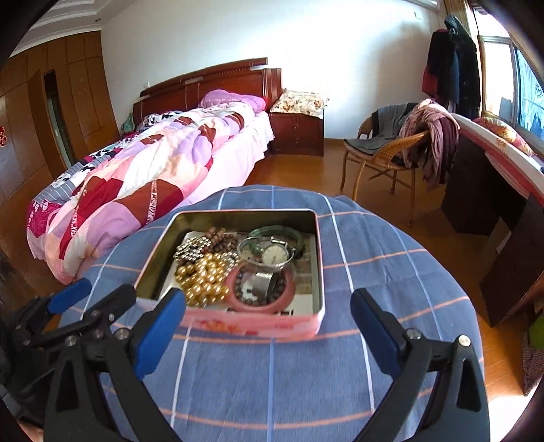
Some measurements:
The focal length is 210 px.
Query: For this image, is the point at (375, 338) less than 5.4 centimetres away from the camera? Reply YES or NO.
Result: NO.
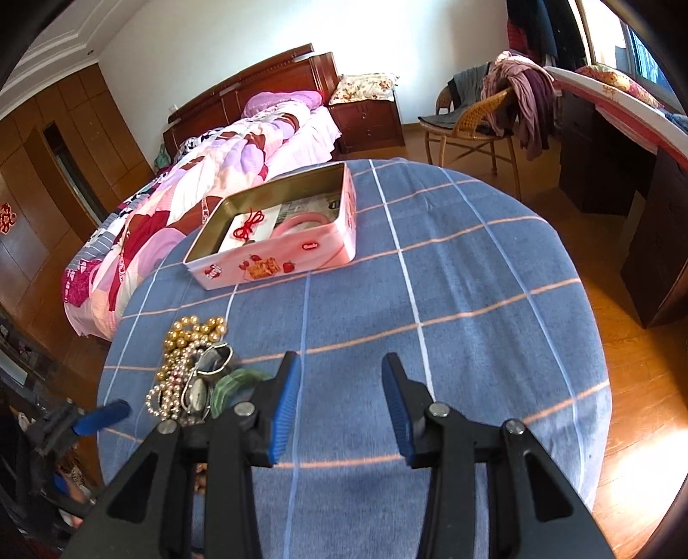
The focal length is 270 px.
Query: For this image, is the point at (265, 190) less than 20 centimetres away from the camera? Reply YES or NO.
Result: NO.
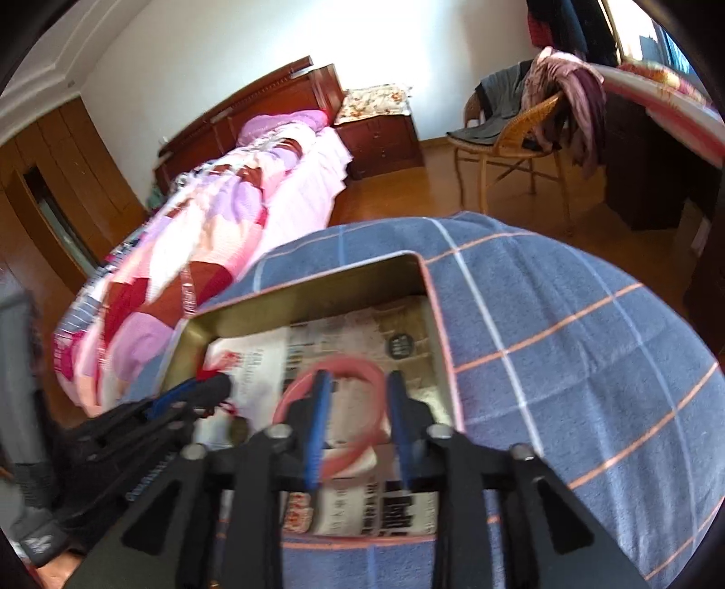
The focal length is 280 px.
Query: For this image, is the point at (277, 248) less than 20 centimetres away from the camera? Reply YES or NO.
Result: NO.
